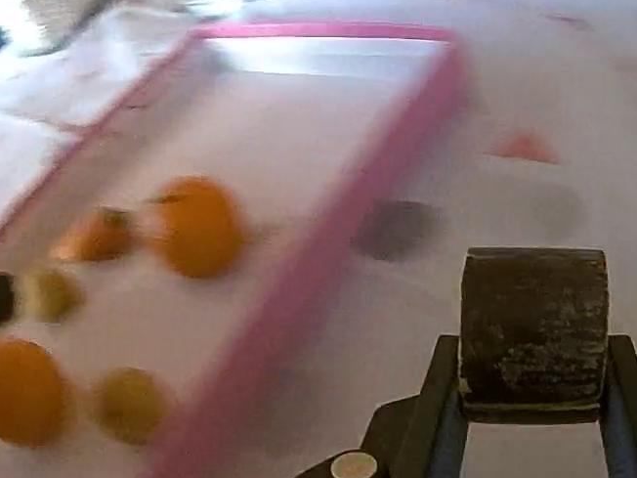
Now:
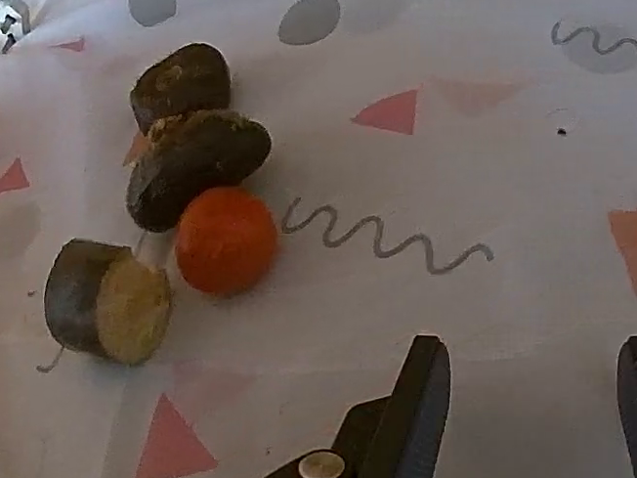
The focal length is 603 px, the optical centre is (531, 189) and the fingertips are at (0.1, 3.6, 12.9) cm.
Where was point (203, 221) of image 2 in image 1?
out of view
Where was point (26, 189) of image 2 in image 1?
[555, 166]
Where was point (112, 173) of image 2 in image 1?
out of view
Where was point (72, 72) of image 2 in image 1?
[580, 54]
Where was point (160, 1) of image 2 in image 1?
out of view
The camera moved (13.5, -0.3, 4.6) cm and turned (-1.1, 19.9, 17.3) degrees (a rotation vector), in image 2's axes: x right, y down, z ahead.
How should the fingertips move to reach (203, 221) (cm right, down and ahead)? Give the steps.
Match in image 1: out of view, so can't triangulate
Estimated depth ≈ 14.5 cm
Right of the camera ≈ -8.8 cm
Down from the camera ≈ 0.9 cm
Offset = (right, down, depth) − fingertips = (-8.8, 0.9, 14.5) − (0.1, 3.6, 12.9) = (-8.9, -2.7, 1.6) cm
If I closed now, would that point be between the fingertips? no
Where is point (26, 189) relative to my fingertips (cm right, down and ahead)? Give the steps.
Match in image 1: (555, 166)
Lens distortion: too large to triangulate
Estimated depth ≈ 18.6 cm
Right of the camera ≈ -21.1 cm
Down from the camera ≈ 0.0 cm
Offset = (right, down, depth) − fingertips = (-21.1, 0.0, 18.6) − (0.1, 3.6, 12.9) = (-21.2, -3.6, 5.7) cm
If I closed now, would that point be between the fingertips? no
